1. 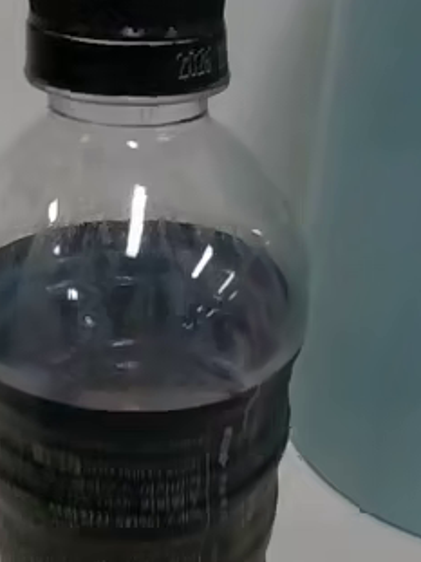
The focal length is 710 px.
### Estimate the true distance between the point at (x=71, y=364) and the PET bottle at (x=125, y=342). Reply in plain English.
The distance of the point at (x=71, y=364) from the PET bottle at (x=125, y=342) is about 1.0 cm.

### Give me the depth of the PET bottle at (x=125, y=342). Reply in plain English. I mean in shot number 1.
Seen from the camera, the PET bottle at (x=125, y=342) lies at a depth of 11.4 cm.

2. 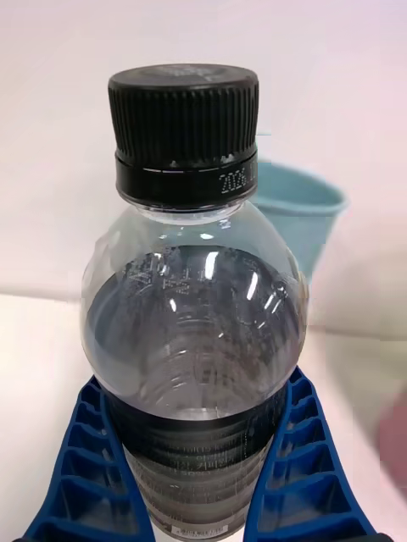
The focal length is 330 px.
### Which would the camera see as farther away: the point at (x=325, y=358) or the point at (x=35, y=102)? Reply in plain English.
Measured from the camera, the farther of the point at (x=325, y=358) and the point at (x=35, y=102) is the point at (x=325, y=358).

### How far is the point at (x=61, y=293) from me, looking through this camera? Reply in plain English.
In this image, the depth of the point at (x=61, y=293) is roughly 43.6 cm.

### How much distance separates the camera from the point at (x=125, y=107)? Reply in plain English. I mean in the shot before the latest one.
From the lens, the point at (x=125, y=107) is about 11.5 cm away.

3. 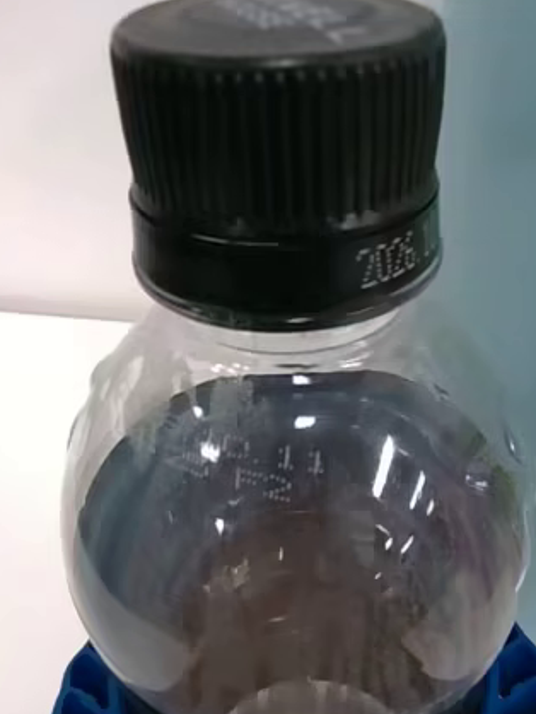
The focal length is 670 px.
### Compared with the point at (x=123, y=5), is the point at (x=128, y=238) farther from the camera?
Yes

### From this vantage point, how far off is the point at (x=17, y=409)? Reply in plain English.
The camera is separated from the point at (x=17, y=409) by 31.4 cm.

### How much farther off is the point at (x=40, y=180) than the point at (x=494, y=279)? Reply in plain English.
Along the viewing axis, the point at (x=40, y=180) lies beyond the point at (x=494, y=279) by 18.9 cm.

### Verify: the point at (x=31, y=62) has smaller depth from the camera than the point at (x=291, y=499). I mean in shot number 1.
Yes

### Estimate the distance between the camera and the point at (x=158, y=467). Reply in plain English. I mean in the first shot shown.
Along the camera's viewing axis, the point at (x=158, y=467) is 12.2 cm out.

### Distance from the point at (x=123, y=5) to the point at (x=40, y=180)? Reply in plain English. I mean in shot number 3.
The direct distance between the point at (x=40, y=180) and the point at (x=123, y=5) works out to 9.2 cm.

